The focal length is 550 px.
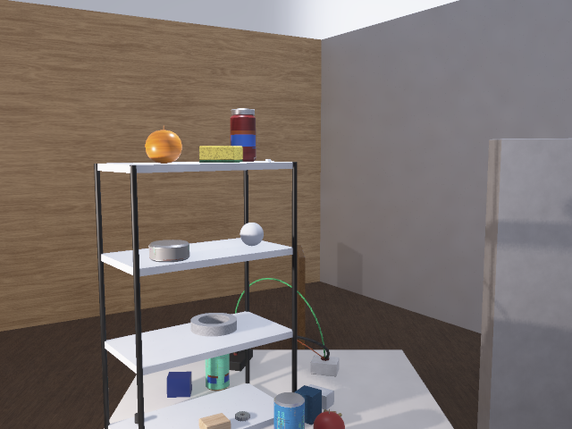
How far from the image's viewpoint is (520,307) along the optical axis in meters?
2.381

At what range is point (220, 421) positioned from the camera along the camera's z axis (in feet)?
4.084

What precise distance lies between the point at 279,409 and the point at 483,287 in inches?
63.37

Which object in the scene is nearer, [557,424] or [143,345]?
[143,345]

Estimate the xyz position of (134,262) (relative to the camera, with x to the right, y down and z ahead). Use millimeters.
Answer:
(-293, 92, 1057)

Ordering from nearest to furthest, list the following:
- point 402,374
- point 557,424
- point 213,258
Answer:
point 213,258
point 402,374
point 557,424

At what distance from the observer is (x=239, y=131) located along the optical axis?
1.290 meters

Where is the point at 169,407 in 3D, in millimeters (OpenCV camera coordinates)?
(-290, 478, 1362)

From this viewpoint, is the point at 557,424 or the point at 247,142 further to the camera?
the point at 557,424

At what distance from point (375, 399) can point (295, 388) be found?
250 millimetres

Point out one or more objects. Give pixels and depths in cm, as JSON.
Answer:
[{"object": "block", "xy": [311, 402], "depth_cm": 130.5}, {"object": "can", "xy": [169, 250], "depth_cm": 112.3}, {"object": "ball", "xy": [251, 234], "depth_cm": 129.8}, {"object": "sponge", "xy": [221, 154], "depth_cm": 121.9}]

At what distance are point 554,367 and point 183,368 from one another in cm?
166.1

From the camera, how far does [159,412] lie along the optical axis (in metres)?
1.333

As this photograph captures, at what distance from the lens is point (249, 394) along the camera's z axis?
1438 millimetres

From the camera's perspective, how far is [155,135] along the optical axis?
113.0cm

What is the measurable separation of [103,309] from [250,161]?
1.576 ft

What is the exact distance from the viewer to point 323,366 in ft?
5.248

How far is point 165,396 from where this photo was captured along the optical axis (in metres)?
1.456
